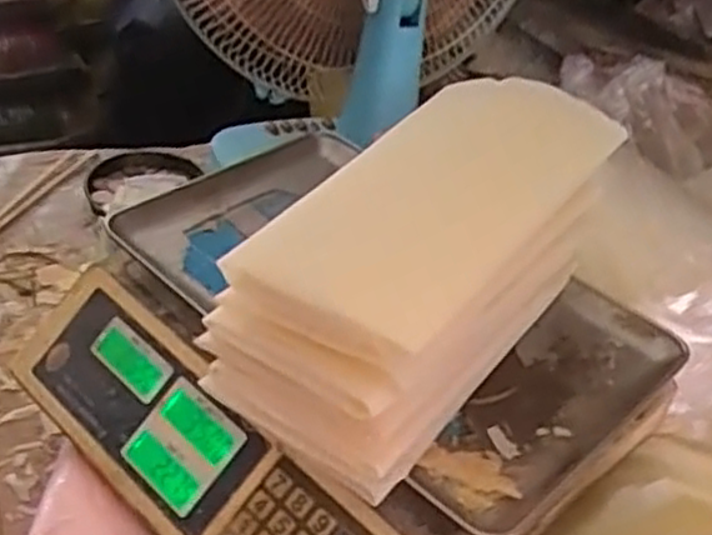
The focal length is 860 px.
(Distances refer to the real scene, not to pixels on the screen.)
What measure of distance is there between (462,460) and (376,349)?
4.38 inches

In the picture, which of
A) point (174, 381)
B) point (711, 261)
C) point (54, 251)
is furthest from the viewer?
point (54, 251)

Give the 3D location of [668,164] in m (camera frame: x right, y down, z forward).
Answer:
(0.296, -0.097, 0.865)

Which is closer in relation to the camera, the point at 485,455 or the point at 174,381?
the point at 485,455

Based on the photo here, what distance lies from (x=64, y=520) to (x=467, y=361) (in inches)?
10.47

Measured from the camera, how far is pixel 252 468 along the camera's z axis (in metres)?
0.509

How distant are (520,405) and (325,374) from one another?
0.154 metres

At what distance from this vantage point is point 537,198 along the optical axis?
0.509 meters

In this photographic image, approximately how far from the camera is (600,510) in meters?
0.594

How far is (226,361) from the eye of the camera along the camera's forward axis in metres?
0.481

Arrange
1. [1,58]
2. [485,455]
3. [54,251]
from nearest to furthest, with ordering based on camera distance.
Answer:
[485,455]
[54,251]
[1,58]

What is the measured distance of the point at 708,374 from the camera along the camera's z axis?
0.698 metres

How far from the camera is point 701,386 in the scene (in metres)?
0.696

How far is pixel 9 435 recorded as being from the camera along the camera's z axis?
640mm

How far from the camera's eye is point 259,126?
3.377ft

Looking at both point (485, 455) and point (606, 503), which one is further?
point (606, 503)

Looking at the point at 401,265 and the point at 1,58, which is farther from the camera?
the point at 1,58

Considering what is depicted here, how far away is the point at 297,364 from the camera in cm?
44.8

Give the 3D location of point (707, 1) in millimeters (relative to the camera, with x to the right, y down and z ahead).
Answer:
(612, -465, 1612)

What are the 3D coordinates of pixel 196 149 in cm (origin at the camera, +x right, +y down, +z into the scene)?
(-19.6, -14.4, 104.6)

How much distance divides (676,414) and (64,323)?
1.525 ft

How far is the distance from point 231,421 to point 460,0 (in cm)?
61.1

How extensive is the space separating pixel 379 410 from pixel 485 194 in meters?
0.149
